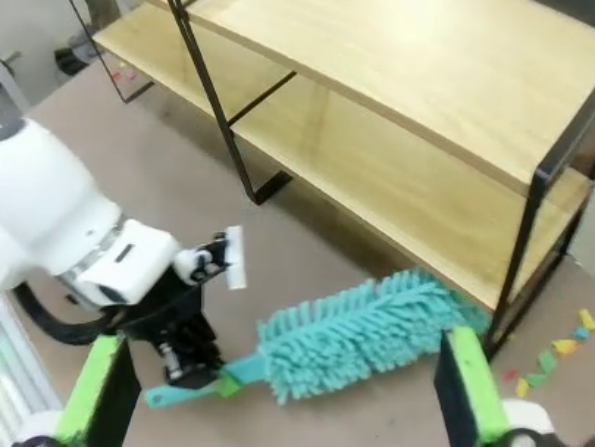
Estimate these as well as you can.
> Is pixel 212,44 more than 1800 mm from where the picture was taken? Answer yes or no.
No
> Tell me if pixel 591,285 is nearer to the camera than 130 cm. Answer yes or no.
Yes
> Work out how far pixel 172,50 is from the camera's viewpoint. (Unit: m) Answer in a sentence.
The range from the camera to pixel 172,50 is 0.79 m.
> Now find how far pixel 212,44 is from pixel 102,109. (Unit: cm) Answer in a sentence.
The direct distance between pixel 102,109 and pixel 212,44 works out to 34 cm.
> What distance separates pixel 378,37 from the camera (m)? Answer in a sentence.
In this image, the depth of pixel 378,37 is roughly 0.44 m.
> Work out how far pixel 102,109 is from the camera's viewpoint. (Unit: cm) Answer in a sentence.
The distance from the camera to pixel 102,109 is 100 cm.
